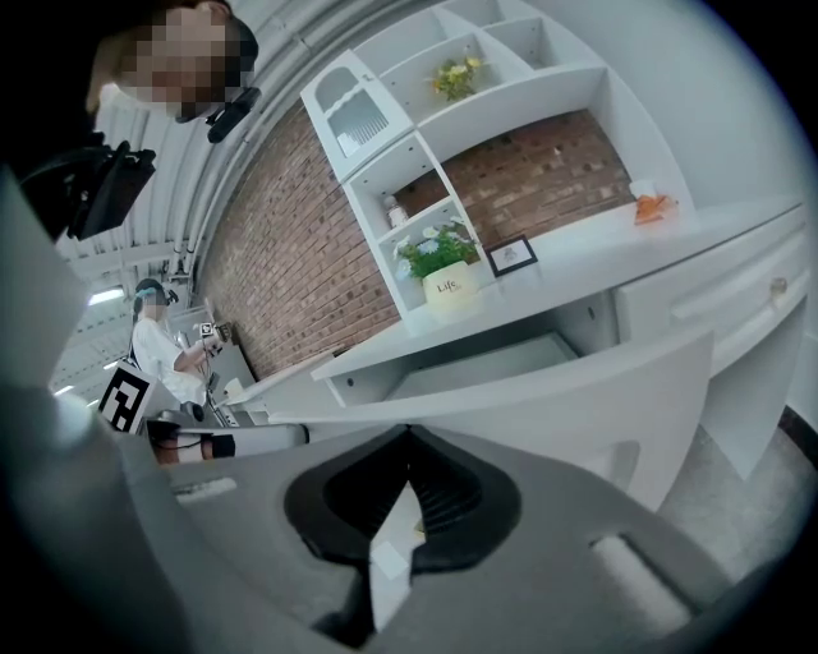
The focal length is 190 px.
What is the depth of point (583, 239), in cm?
50.8
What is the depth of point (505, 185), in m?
0.624
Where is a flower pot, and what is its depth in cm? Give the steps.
Position in the image: (441, 275)
Opposite edges: (426, 298), (474, 278)
Apparent size = sqrt((474 - 426)^2 + (298 - 278)^2) = 52 px
Real size ≈ 11.4 cm
Distance = focal length * real size / apparent size = 190 * 11.4 / 52 = 41.7 cm
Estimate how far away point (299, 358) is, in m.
1.368
